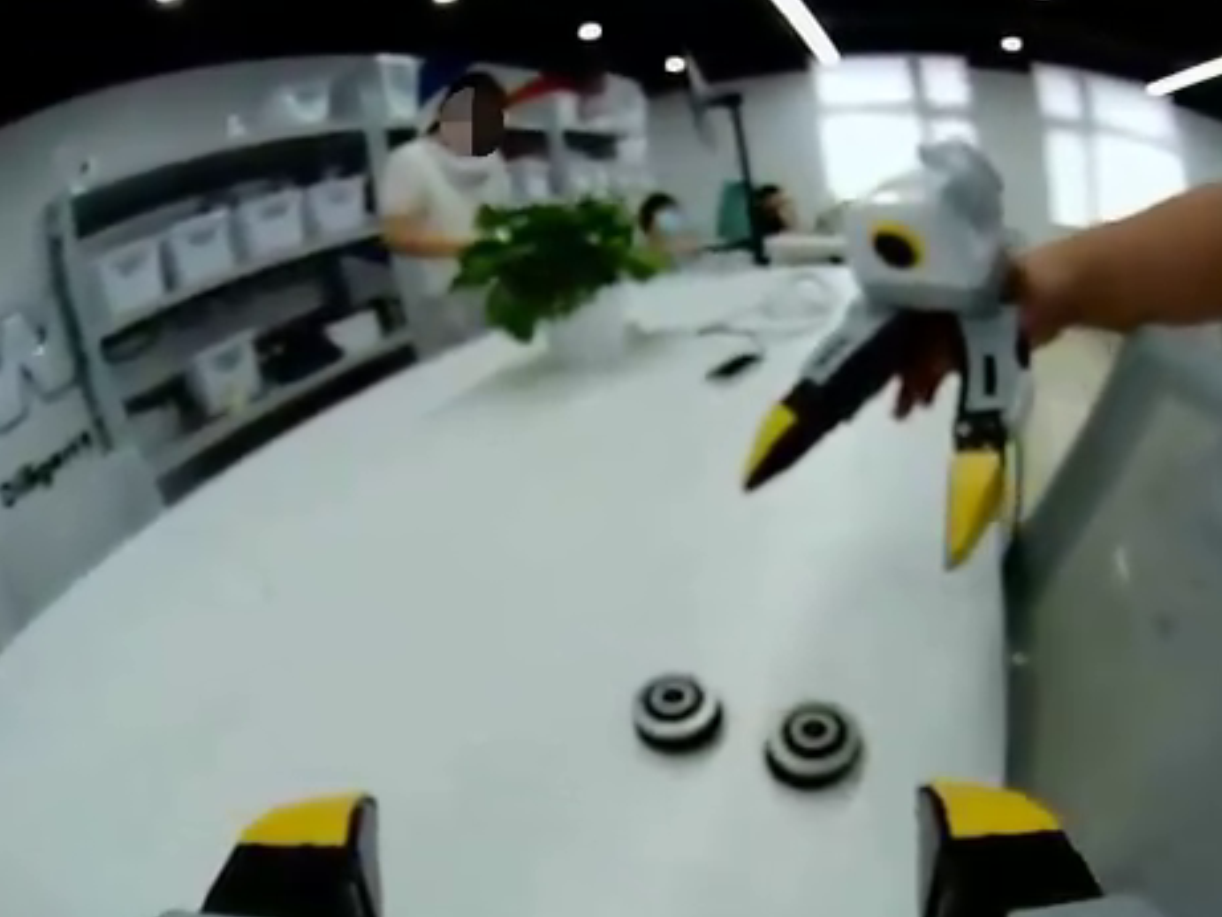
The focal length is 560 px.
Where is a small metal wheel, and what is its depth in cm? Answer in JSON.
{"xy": [679, 714], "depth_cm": 25.4}
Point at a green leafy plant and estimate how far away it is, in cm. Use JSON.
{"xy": [544, 258], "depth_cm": 77.1}
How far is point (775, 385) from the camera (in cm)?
67.9
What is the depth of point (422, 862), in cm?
21.6
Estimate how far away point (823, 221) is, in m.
3.750
